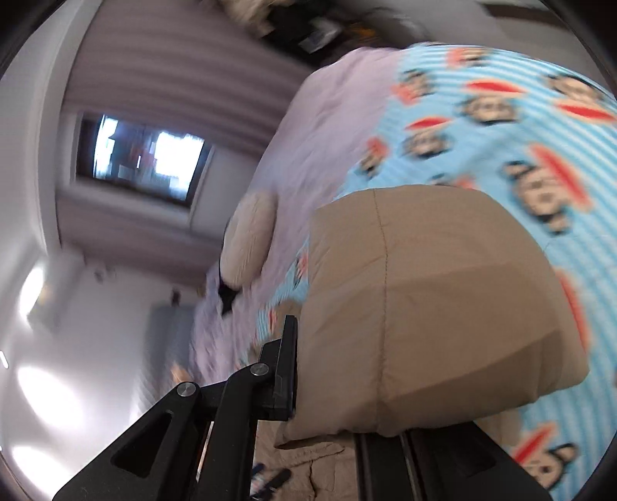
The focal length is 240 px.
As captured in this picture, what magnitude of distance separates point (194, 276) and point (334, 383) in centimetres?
241.3

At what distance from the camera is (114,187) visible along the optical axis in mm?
1662

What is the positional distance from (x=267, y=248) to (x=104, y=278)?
6.784 feet

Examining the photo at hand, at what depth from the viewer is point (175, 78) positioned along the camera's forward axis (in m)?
1.036

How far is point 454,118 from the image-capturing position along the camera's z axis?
0.640 ft

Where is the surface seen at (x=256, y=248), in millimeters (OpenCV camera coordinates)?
(-142, -47, 724)

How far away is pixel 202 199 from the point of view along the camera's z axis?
182.2cm

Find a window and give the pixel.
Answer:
(143,158)

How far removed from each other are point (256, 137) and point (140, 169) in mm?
1176

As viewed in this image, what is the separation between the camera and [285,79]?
1244mm

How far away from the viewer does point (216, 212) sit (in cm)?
192.9

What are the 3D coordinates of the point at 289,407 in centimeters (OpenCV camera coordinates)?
(-0.4, 4.3, 6.3)

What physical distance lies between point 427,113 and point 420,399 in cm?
33.1

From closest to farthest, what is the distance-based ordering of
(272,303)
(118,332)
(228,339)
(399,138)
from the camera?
(399,138)
(272,303)
(228,339)
(118,332)

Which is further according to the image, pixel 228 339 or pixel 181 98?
pixel 181 98

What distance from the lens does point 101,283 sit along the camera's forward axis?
5.470 ft

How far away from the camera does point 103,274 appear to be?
173.8 cm

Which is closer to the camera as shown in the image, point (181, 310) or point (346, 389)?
point (346, 389)
